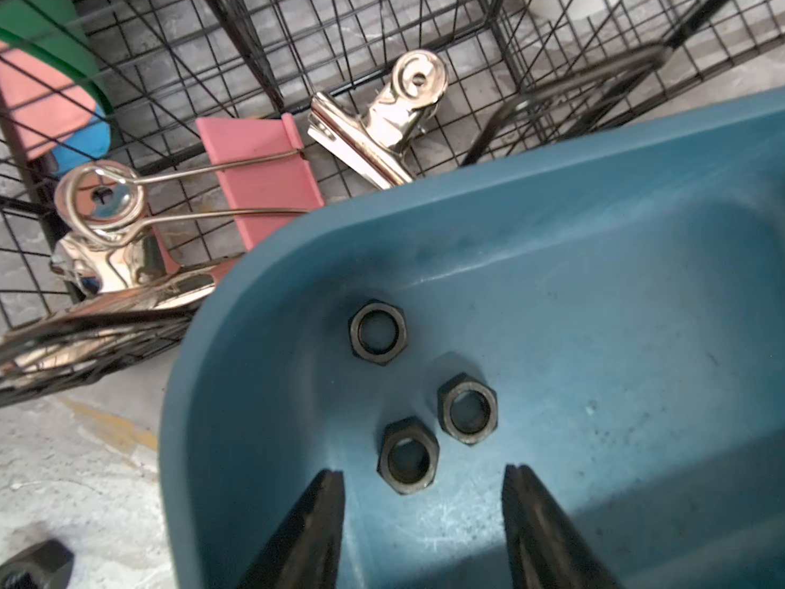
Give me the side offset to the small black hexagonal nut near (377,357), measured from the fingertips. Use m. Left by 0.016 m.
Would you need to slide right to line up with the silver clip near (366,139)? No.
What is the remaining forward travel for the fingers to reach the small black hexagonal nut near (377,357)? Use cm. 3.9 cm.
